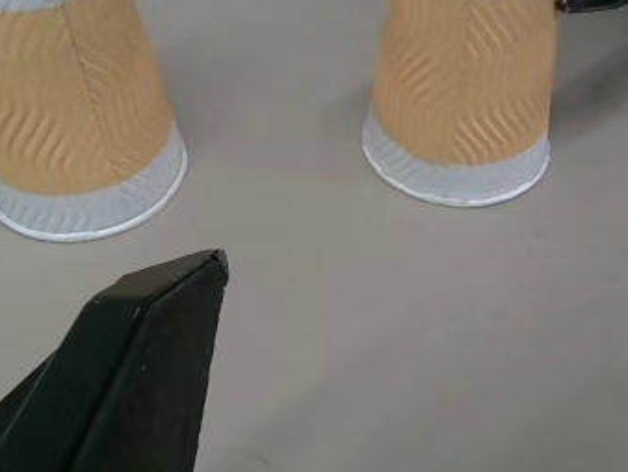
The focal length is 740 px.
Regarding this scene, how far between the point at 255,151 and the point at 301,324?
0.272 ft

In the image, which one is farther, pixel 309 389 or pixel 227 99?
pixel 227 99

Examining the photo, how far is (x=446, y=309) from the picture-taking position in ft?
0.737

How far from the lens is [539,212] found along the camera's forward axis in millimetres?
250

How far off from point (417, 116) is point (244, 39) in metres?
0.115

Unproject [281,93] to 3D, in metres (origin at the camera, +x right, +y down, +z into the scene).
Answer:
(-0.013, -0.058, 0.304)

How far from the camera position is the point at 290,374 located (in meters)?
0.212

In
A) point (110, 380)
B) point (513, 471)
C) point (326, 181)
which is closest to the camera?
point (110, 380)

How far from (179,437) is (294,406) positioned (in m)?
0.123

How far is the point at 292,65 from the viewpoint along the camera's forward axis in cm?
31.6

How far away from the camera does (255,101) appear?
300 mm

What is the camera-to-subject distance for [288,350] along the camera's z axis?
0.715 feet

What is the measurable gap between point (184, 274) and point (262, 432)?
4.72 inches

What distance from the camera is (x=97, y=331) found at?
76mm

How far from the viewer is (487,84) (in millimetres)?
233

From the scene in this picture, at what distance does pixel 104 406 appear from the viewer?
0.221 ft

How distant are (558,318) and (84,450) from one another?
0.182m

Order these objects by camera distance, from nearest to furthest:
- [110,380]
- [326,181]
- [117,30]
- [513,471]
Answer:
[110,380] < [513,471] < [117,30] < [326,181]

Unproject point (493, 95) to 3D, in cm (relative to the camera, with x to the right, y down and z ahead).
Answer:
(5.9, -4.6, 23.5)

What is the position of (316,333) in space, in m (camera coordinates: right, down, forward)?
(0.001, 0.029, 0.222)

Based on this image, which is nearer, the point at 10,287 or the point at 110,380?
the point at 110,380

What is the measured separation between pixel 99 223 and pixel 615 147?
19.0 cm

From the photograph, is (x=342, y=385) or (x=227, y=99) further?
(x=227, y=99)
